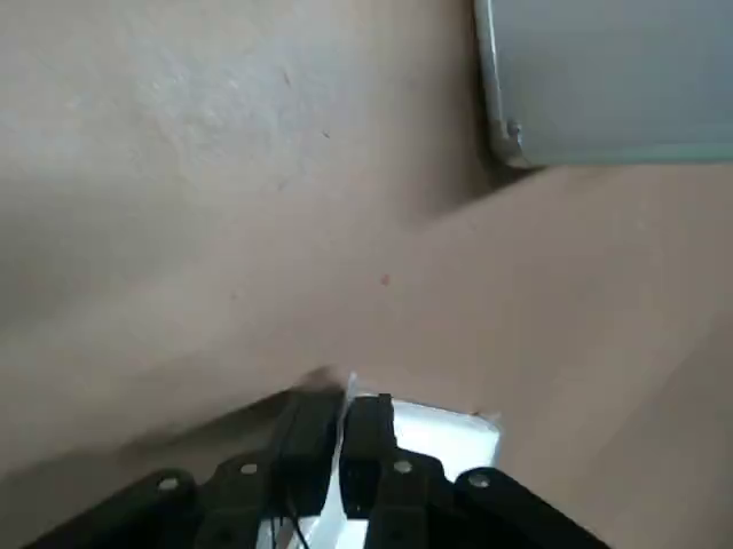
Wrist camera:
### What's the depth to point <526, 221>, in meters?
Around 0.237 m.

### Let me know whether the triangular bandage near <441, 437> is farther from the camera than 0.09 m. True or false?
true

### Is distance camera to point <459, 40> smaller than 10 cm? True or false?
false

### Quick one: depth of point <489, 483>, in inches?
3.8 in or so.

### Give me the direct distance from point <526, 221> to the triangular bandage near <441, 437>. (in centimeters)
Straight line: 12.1 cm.

